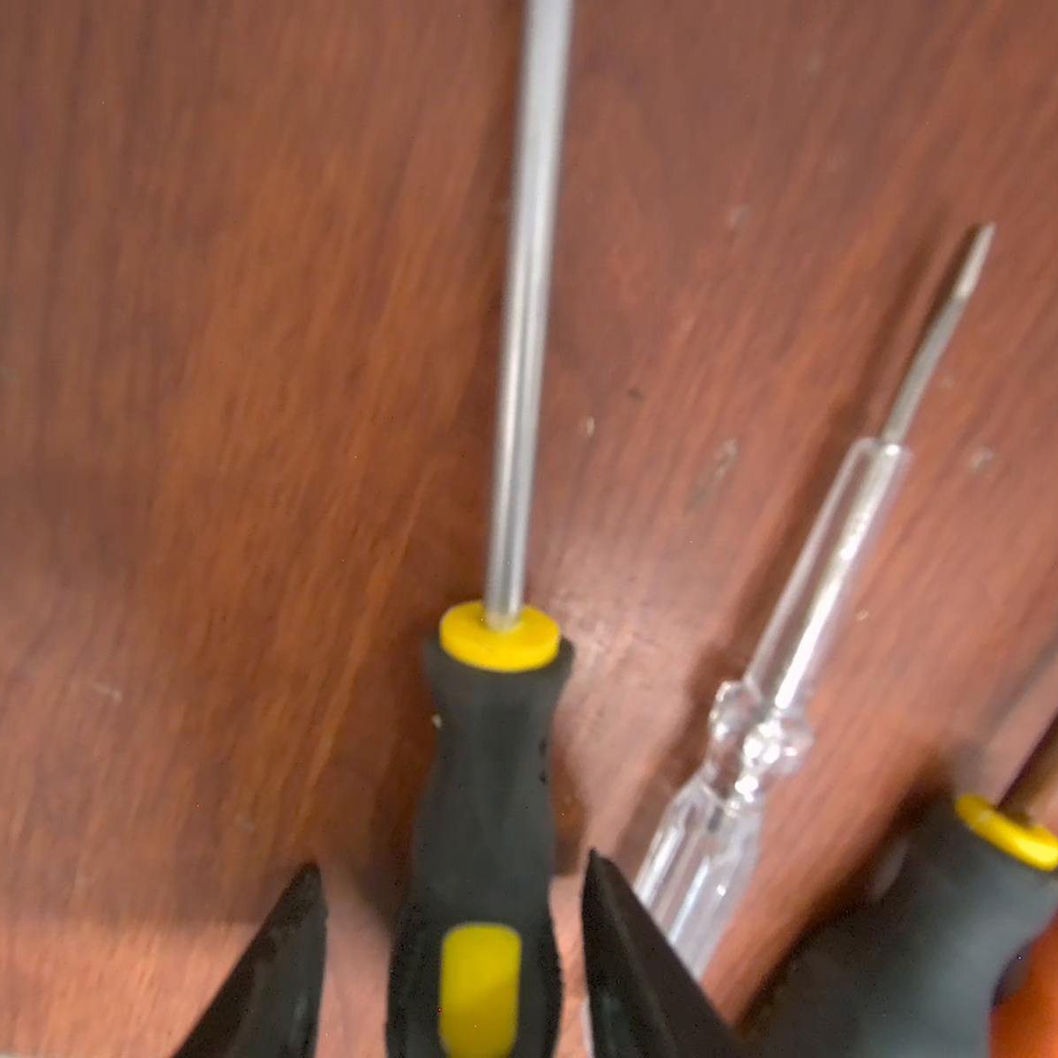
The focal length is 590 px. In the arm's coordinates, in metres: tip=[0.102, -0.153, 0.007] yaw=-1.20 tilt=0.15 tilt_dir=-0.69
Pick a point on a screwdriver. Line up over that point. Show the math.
Screwdriver: at (705, 846)
Where the gripper would land: (455, 887)
Gap right in the image ≈ 0.038 m
Gap up in the image ≈ 0.008 m
Image right, in the arm's axes = (cos(yaw), sin(yaw)) = (cos(-1.20), sin(-1.20)) = (0.362, -0.932)
Image up, in the arm's axes = (-sin(yaw), cos(yaw)) = (0.932, 0.362)
Move = gap right × image right + gap up × image up = 0.038 × (0.362, -0.932) + 0.008 × (0.932, 0.362) = (0.021, -0.033) m
Target = tip + move = (0.102, -0.153) + (0.021, -0.033) = (0.123, -0.186) m
Length of the move = √(0.021² + (-0.033)²) = 0.039 m
Already lined up (within 0.02 m)? 0.039 ≥ 0.02, so no
